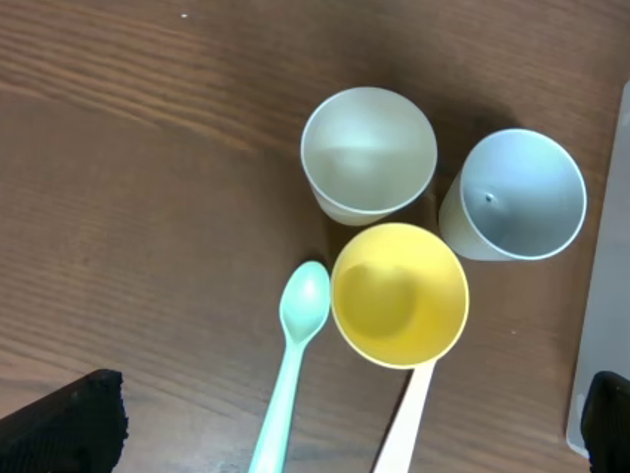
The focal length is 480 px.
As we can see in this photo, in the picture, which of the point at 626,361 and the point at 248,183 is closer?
the point at 626,361

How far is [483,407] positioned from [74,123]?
1.158 feet

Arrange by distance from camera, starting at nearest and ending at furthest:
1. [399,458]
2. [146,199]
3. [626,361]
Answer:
[626,361] < [399,458] < [146,199]

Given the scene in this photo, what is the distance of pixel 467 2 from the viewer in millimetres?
386

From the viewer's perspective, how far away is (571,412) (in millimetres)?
328

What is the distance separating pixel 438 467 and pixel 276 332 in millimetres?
141

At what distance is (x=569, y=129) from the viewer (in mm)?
368

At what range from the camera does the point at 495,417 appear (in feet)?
1.070

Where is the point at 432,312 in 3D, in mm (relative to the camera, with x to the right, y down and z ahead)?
(74, 47, 298)

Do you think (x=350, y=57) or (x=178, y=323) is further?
(x=350, y=57)

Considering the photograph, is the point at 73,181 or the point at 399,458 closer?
the point at 399,458

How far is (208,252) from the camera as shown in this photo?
1.119 ft

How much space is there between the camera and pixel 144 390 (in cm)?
32.3

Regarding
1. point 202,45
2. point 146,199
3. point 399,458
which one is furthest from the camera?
point 202,45

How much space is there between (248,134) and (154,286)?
0.127m

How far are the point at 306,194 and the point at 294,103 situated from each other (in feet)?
0.238

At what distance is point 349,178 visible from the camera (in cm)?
35.0

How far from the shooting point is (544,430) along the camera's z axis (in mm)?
325

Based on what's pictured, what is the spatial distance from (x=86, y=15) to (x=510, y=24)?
336 millimetres

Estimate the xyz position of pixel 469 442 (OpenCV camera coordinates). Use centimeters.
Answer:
(10.5, 14.0, 32.3)

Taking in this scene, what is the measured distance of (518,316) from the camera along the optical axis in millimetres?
340

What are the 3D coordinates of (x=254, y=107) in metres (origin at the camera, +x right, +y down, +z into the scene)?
(-0.045, -0.097, 0.362)

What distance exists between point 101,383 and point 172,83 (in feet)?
1.033
